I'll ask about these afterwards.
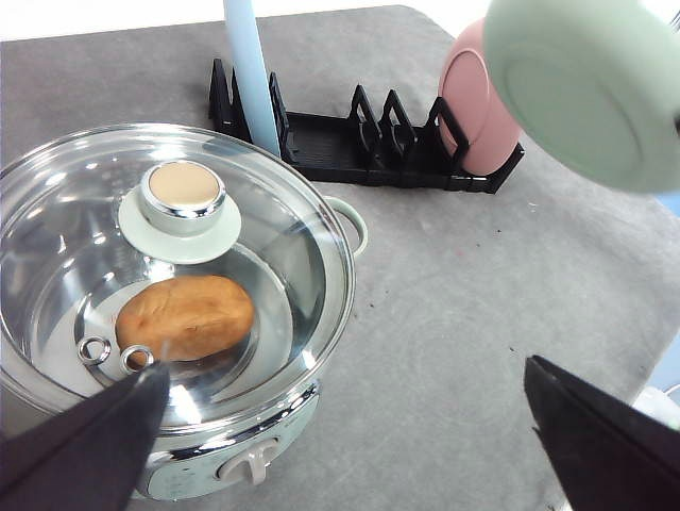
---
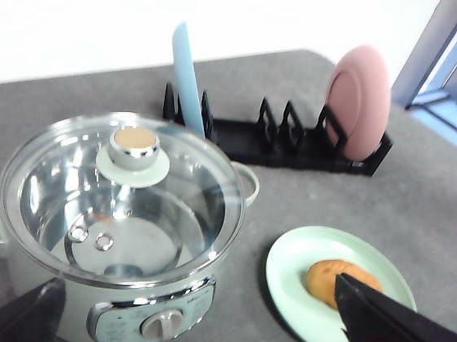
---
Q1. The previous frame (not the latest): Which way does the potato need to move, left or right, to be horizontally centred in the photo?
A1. Right.

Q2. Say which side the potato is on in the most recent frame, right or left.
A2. Right.

